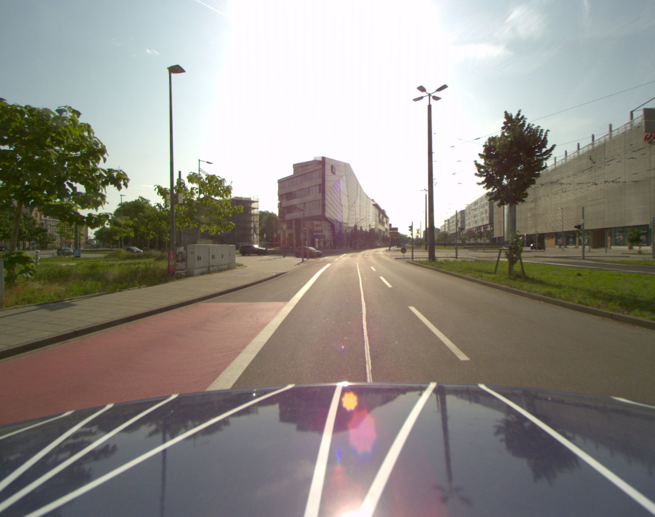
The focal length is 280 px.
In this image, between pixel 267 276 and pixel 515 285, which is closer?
pixel 515 285

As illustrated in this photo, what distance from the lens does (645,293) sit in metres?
7.43

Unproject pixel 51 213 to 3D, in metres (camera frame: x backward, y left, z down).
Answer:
(-8.66, 8.26, -1.36)

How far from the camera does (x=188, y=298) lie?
853 centimetres

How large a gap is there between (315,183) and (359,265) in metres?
48.9

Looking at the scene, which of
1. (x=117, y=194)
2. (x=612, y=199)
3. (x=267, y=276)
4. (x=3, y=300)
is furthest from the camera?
(x=612, y=199)

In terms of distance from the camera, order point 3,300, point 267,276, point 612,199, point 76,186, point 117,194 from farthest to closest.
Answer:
point 612,199 > point 267,276 > point 117,194 > point 76,186 > point 3,300

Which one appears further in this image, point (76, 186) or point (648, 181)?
point (648, 181)

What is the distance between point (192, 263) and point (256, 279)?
9.47ft

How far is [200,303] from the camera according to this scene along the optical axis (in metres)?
8.14

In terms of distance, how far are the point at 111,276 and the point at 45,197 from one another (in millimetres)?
3705

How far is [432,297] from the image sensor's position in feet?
25.8

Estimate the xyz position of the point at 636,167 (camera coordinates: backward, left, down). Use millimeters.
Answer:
(-44717, -54176, -15947)

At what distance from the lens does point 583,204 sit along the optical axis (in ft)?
198

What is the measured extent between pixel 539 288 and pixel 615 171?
68.7m

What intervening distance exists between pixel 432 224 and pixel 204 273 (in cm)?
1477

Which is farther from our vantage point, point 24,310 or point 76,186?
point 76,186

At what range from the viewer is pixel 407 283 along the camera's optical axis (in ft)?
35.3

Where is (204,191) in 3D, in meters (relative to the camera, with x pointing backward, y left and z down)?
(-17.38, 7.59, -4.22)

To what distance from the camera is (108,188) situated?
9.26 metres

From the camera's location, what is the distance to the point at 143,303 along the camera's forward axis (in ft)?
25.9

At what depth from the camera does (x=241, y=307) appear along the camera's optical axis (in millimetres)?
7697

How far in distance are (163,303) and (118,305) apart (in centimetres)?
102
